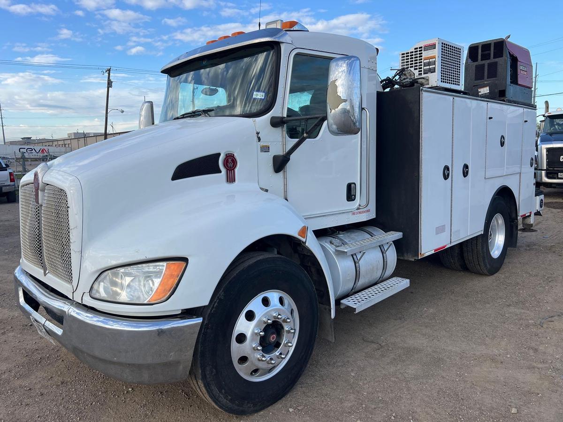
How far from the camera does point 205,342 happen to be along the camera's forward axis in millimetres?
2525

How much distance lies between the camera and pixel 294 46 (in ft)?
11.1

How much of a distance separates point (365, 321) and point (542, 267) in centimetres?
340

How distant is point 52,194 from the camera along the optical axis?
2721 millimetres

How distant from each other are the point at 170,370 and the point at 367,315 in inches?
107

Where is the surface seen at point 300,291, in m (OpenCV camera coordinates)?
(0.14, 0.59, 3.09)

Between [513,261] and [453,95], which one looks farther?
[513,261]

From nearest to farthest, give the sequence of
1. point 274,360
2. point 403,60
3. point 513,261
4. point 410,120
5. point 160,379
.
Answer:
1. point 160,379
2. point 274,360
3. point 410,120
4. point 403,60
5. point 513,261

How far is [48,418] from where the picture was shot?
2926 millimetres

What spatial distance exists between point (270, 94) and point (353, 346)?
238 cm

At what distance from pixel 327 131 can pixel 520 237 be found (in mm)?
6359

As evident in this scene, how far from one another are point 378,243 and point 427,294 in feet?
5.81

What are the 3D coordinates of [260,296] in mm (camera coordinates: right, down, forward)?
(-142, 566, 2826)

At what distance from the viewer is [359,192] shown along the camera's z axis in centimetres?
407

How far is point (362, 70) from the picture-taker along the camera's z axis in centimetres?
403

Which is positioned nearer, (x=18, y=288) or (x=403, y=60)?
(x=18, y=288)

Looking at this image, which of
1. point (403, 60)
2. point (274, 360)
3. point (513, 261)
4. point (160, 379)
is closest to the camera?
point (160, 379)

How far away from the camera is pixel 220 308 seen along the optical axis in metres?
2.56

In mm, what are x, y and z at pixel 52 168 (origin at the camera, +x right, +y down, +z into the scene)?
(-1537, -289, 2857)

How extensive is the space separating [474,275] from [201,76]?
4.59 meters

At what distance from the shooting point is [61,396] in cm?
318

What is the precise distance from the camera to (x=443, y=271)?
6.20 meters

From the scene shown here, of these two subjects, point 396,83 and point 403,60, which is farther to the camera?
point 403,60
